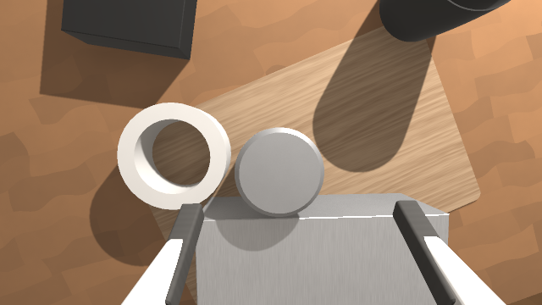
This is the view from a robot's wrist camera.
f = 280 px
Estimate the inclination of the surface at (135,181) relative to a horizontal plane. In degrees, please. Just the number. 0
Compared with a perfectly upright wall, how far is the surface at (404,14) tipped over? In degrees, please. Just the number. 4
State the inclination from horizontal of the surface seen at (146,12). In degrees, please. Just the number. 0
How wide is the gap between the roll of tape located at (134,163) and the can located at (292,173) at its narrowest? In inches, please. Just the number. 0.5
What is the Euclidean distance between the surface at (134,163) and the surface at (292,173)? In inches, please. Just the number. 6.5
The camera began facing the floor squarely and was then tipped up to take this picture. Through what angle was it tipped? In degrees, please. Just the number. 5
